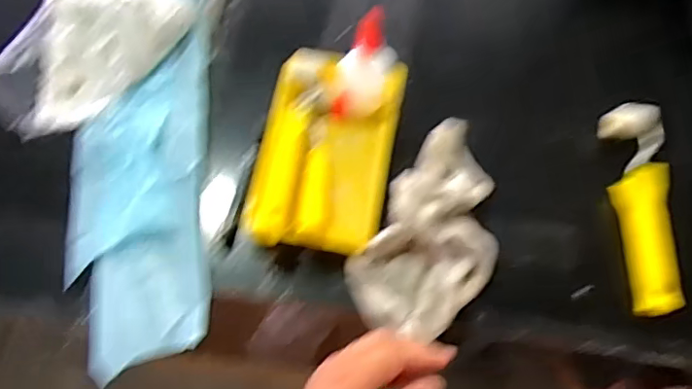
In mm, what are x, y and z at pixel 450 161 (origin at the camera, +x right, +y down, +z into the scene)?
(100, -31, 526)

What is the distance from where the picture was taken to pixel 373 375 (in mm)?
367

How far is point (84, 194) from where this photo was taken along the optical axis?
52.1 cm

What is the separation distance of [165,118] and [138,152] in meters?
0.048

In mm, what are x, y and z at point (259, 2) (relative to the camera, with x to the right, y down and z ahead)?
(-104, -229, 644)

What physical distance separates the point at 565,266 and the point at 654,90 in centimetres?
23.7

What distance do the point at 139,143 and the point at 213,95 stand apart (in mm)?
93

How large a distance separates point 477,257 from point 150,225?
1.007ft

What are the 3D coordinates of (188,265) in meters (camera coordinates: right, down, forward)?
(-0.152, 0.068, 0.509)

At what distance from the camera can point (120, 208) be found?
51.7 cm

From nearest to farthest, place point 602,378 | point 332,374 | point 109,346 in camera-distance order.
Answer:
point 332,374
point 109,346
point 602,378

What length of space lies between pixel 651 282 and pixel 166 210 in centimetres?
45.4

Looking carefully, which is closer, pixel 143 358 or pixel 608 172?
pixel 143 358

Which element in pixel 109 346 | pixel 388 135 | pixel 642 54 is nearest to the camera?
pixel 109 346

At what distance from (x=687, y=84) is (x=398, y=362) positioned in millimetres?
469

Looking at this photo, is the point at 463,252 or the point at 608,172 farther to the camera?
the point at 608,172

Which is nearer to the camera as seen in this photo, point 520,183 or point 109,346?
point 109,346

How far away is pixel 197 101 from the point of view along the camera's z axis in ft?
1.869

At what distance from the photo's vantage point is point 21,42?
21.50 inches

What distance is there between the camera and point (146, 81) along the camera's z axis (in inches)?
22.72

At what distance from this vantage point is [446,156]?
0.524 m

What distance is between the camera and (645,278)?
502 millimetres

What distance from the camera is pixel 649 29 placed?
66.5cm
